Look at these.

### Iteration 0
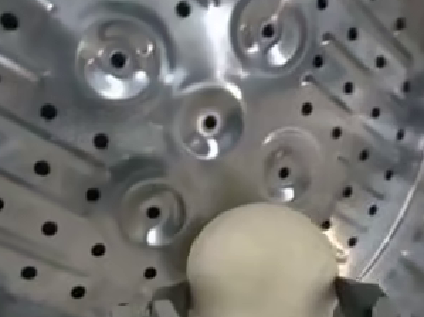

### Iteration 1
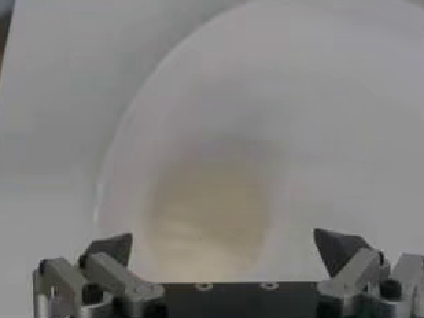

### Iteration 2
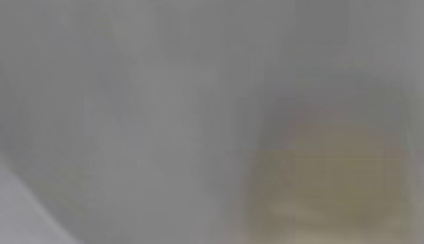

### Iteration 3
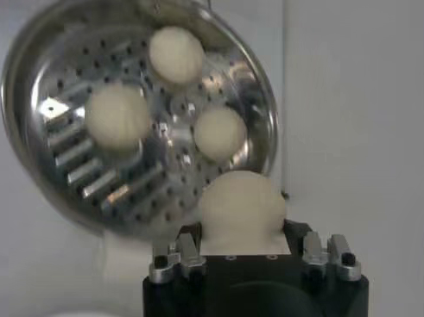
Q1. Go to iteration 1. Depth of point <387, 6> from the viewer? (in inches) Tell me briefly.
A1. About 11.6in from the camera.

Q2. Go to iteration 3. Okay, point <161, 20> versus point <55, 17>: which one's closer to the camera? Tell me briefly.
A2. That would be point <55, 17>.

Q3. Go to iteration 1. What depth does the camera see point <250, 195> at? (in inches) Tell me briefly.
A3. That's 12.5in.

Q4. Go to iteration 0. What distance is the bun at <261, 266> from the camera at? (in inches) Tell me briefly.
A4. Roughly 8.8in.

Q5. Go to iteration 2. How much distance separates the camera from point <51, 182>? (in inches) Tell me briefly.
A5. Estimated at 10.0in.

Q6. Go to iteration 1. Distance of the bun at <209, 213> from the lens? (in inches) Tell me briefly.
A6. Depth: 12.3in.

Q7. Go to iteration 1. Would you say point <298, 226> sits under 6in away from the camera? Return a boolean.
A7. false

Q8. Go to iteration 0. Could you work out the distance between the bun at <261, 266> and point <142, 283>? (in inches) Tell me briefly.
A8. Close to 2.4in.

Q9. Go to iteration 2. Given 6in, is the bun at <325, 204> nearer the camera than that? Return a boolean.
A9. false

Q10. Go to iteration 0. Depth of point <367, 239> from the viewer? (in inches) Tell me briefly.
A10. The camera is 10.7in from point <367, 239>.

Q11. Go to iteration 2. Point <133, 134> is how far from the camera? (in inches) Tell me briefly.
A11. Approximately 10.0in.

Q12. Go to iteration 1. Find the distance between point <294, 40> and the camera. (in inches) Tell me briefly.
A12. I'd say 11.7in.

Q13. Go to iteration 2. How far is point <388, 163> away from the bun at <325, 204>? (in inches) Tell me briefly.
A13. They're about 1.5in apart.

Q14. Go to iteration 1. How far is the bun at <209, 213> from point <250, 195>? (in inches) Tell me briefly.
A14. 1.2in or so.

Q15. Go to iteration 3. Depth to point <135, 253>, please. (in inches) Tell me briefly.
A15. About 11.3in.

